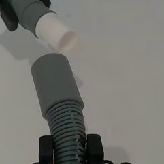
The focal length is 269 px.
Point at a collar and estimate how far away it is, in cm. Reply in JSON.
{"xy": [53, 83], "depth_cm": 17.7}
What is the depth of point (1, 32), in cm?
40.4
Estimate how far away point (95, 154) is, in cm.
15.5
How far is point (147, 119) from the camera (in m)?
0.314
